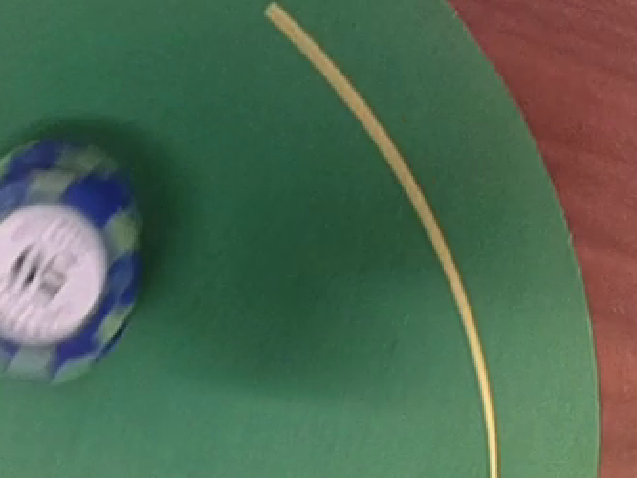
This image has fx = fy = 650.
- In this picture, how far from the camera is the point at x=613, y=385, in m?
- 0.181 metres.
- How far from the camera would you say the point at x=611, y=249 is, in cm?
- 17.9 centimetres.
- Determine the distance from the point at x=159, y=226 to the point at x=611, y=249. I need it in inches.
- 5.0 inches.
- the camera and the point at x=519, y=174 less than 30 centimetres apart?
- Yes.
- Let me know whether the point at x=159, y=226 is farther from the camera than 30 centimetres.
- No.
